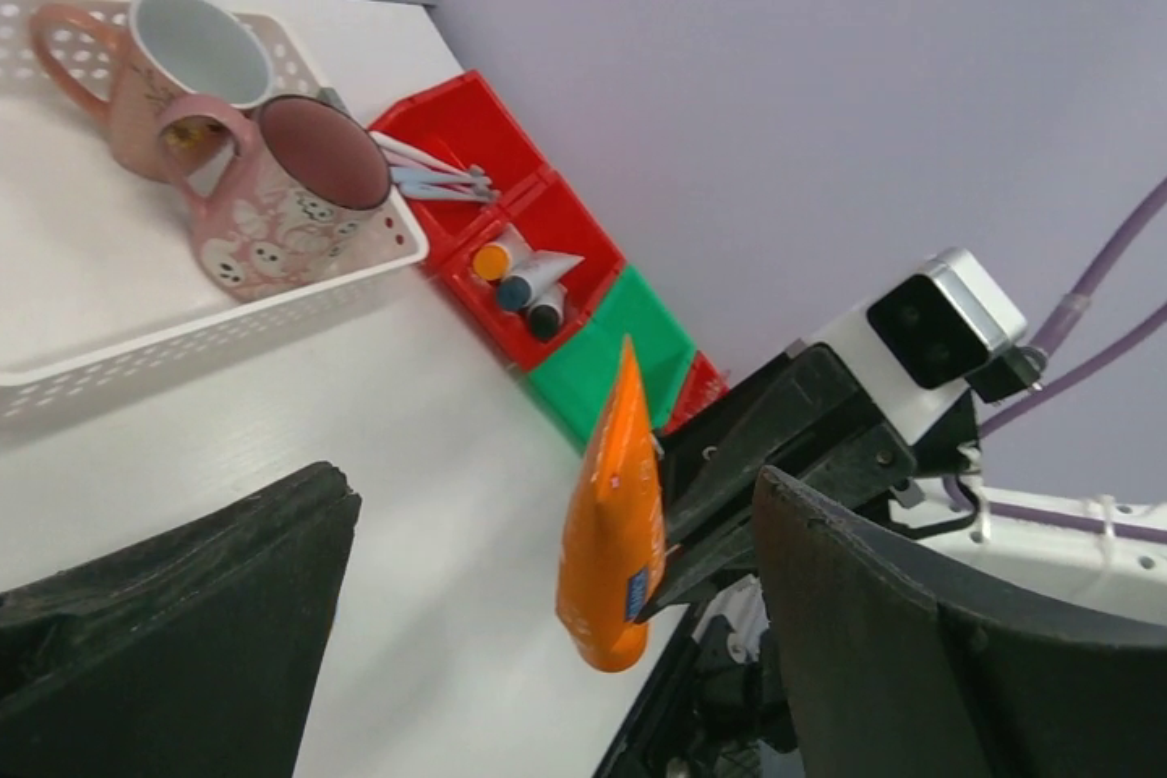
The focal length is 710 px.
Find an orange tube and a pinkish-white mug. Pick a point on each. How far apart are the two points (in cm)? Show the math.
Orange tube: pixel (615, 519), depth ~ 17.3 cm
Pinkish-white mug: pixel (300, 190), depth ~ 40.1 cm
Difference across the image ~ 22.2 cm
Depth difference = 40.1 - 17.3 = 22.8 cm
Distance = sqrt(difference across the image**2 + depth difference**2) = sqrt(22.2**2 + 22.8**2) = 31.8 cm
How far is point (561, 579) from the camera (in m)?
0.207
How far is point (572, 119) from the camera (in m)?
0.823
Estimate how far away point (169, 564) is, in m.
0.090
